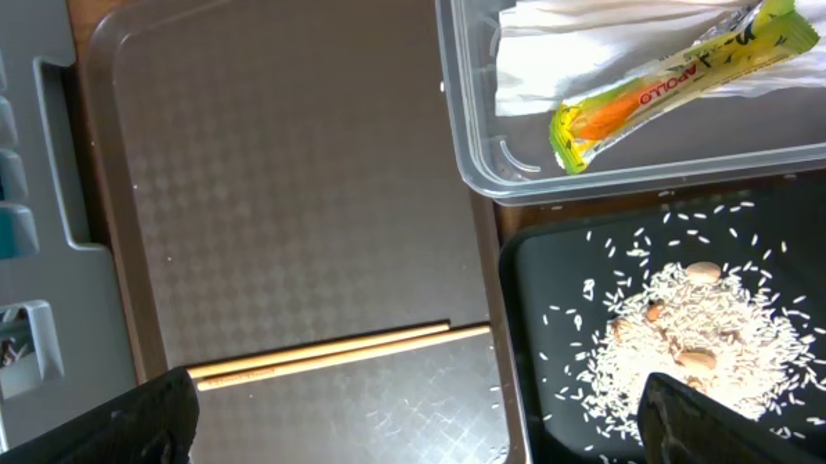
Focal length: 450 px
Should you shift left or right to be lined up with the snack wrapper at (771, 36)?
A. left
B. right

B

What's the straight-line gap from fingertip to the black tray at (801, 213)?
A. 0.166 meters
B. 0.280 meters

B

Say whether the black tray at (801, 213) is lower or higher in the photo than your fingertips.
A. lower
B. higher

B

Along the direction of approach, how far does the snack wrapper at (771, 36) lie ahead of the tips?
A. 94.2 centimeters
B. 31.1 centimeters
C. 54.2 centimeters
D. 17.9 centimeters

D

